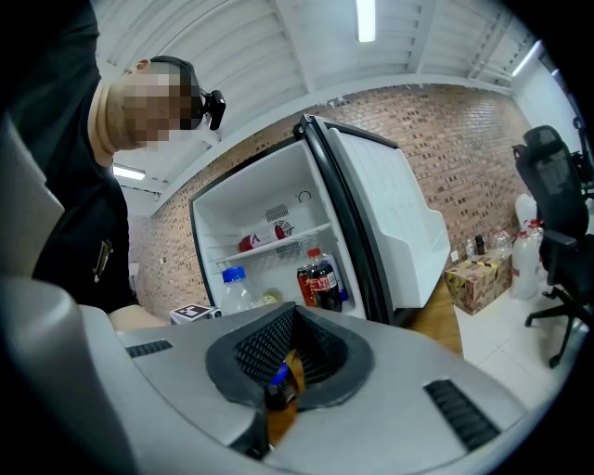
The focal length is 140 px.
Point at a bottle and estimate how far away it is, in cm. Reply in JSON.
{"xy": [322, 279], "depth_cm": 31.1}
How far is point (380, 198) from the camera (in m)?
0.282
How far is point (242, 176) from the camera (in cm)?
36.3
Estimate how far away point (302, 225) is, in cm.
51.4
